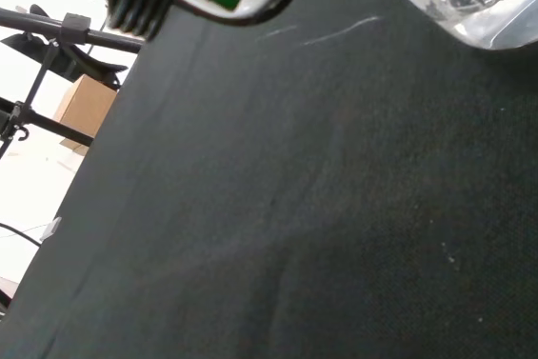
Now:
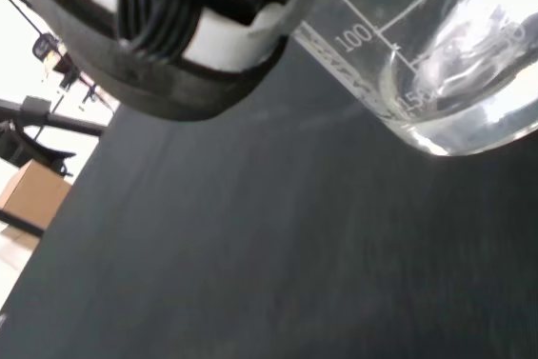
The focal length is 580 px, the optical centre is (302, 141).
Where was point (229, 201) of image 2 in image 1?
[241, 114]
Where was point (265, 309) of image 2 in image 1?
[262, 210]
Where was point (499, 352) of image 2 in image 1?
[433, 243]
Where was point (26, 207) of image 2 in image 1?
[80, 119]
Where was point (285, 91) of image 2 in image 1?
[294, 8]
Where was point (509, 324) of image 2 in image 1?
[444, 220]
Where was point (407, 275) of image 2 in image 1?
[373, 180]
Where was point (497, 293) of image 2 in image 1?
[439, 194]
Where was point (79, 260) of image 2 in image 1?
[119, 168]
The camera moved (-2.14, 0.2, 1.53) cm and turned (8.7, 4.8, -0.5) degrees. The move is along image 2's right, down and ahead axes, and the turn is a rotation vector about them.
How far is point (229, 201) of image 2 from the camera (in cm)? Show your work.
In image 1: (241, 114)
Lens distortion: small
Corrected for the turn = (241, 114) rotated by (-8.7, -4.8, 0.5) degrees = (191, 202)
Shift in x = 191 - 229 = -38 px
Pixels from centre = 191 - 302 = -111 px
Depth = (focal length * move right - pixels from centre * move ahead) / shift = (580 * (-2.14) - (-111) * 1.53) / (-38) = (-1241.2 - (-169.83)) / (-38) = -1071.37 / (-38) = 28.2 cm
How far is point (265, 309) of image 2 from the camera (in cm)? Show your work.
In image 1: (262, 210)
Lens distortion: small
Corrected for the turn = (262, 210) rotated by (-8.7, -4.8, 0.5) degrees = (210, 302)
Shift in x = 210 - 265 = -55 px
Pixels from centre = 210 - 302 = -92 px
Depth = (focal length * move right - pixels from centre * move ahead) / shift = (580 * (-2.14) - (-92) * 1.53) / (-55) = (-1241.2 - (-140.76)) / (-55) = -1100.44 / (-55) = 20.0 cm
